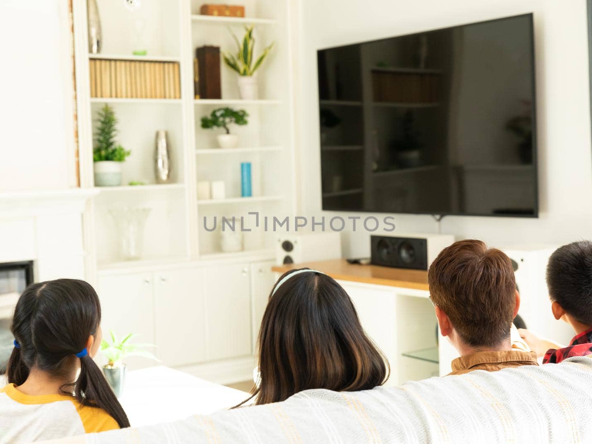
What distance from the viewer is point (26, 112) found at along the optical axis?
4144 millimetres

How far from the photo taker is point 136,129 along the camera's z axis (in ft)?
15.6

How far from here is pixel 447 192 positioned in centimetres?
388

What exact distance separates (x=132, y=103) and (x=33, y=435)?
3.40 m

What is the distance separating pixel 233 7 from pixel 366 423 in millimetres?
4205

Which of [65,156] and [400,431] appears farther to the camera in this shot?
[65,156]

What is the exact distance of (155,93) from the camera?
14.8ft

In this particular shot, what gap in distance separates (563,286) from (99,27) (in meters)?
3.33

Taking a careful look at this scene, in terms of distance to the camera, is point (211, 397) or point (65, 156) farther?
point (65, 156)

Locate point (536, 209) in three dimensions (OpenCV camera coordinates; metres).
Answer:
(1.10, -0.06, 3.44)

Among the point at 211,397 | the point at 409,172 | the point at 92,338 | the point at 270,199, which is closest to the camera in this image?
the point at 92,338

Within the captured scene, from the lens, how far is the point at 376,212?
4.33 meters

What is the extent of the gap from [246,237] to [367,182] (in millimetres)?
1136

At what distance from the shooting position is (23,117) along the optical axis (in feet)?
13.6

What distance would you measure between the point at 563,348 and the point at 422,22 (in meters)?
2.78

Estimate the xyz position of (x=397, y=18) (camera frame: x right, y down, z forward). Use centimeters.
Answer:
(58, -116, 430)

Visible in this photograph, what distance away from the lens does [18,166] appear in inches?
163

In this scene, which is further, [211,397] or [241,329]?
[241,329]

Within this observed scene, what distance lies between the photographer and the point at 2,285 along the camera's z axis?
4.08 m

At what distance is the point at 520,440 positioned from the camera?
3.47ft

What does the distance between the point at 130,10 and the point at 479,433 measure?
4178 mm

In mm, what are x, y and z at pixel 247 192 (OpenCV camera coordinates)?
(-320, -191, 4942)

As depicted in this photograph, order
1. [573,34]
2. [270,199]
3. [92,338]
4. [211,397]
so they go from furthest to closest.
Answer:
1. [270,199]
2. [573,34]
3. [211,397]
4. [92,338]
